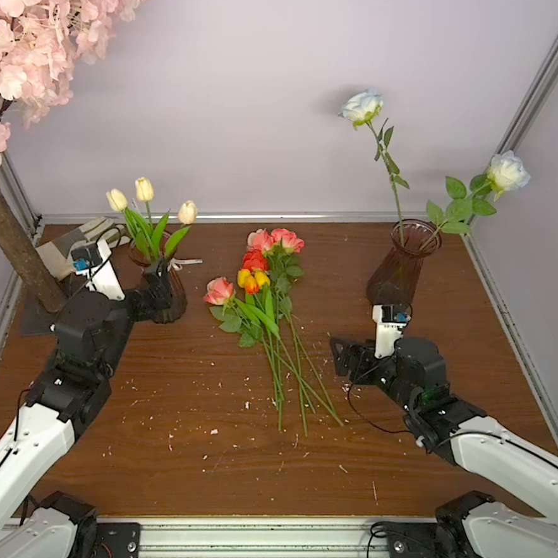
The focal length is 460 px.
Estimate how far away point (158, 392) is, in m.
0.927
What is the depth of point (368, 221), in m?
1.229
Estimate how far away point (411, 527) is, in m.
0.763
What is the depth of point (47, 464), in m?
0.518
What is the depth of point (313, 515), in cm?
78.7
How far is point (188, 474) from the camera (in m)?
0.826
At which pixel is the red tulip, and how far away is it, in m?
(255, 260), 1.078 m
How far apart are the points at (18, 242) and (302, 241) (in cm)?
64.3
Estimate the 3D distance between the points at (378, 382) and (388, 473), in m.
0.203
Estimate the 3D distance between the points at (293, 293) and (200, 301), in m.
0.222
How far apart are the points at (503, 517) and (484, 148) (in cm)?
83.1
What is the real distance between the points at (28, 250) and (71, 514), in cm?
48.5
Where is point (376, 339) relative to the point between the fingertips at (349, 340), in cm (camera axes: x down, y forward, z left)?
-1.9, -9.7, -2.0
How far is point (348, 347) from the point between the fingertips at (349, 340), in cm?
10.2
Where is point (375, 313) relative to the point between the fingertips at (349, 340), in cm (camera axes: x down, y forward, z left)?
-6.1, -7.8, -2.4
